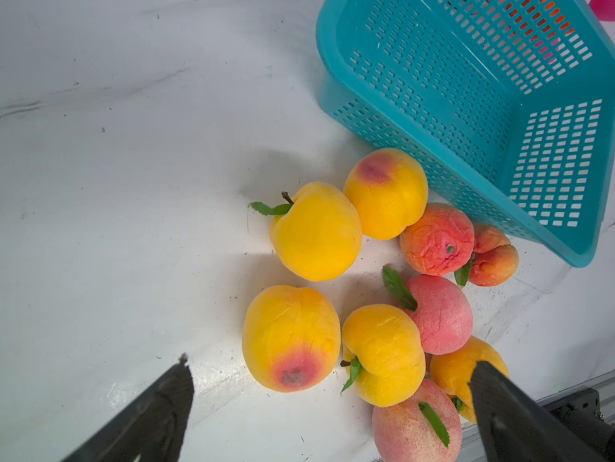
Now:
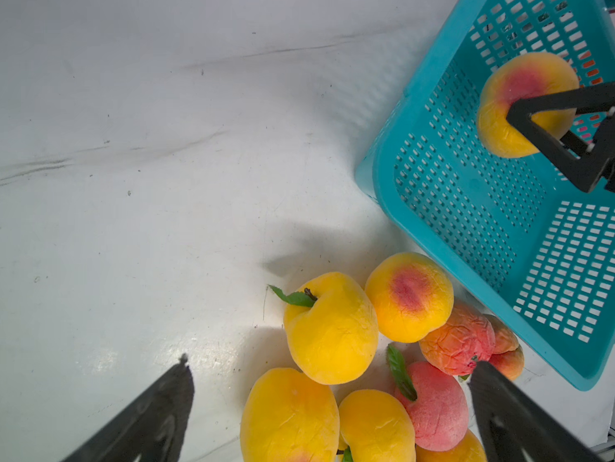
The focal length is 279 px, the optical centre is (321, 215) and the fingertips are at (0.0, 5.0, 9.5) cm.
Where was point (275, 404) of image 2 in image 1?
[270, 303]
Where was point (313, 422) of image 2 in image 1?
[309, 313]
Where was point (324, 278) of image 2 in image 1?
[302, 189]
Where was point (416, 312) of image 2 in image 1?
[388, 186]
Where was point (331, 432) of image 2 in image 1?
[329, 323]
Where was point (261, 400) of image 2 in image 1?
[256, 304]
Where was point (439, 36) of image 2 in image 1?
out of view
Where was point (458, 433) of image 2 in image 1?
[463, 326]
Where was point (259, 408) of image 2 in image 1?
[254, 310]
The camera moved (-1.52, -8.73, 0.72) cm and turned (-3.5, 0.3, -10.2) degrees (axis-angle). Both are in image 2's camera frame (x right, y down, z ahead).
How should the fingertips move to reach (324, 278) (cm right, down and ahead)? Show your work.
In image 1: (302, 189)
Lens distortion: small
Corrected for the turn = (302, 189) rotated by (3.5, -0.3, 10.2) degrees = (307, 169)
Disparity in y = 169 - 278 = -109 px
Pixels from centre = 169 - 215 = -46 px
Depth = (focal length · move down - pixels from centre · move ahead) / disparity = (279 · (-8.73) - (-46) · 0.72) / (-109) = (-2435.67 - (-33.12)) / (-109) = -2402.55 / (-109) = 22.0 cm
Right of the camera ≈ 0.2 cm
Down from the camera ≈ 4.7 cm
Offset = (right, down, depth) - fingertips = (0.2, 4.7, 22.0) - (0.0, 5.0, 9.5) = (0.2, -0.3, 12.5) cm
Would the fingertips close on that exact spot? no
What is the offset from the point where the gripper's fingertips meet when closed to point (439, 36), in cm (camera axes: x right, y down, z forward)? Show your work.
In image 1: out of view, so can't triangulate
Estimated depth ≈ 17.4 cm
Right of the camera ≈ 7.4 cm
Down from the camera ≈ -10.5 cm
Offset = (right, down, depth) - fingertips = (7.4, -10.5, 17.4) - (0.0, 5.0, 9.5) = (7.4, -15.5, 7.9) cm
Would the fingertips close on that exact spot? no
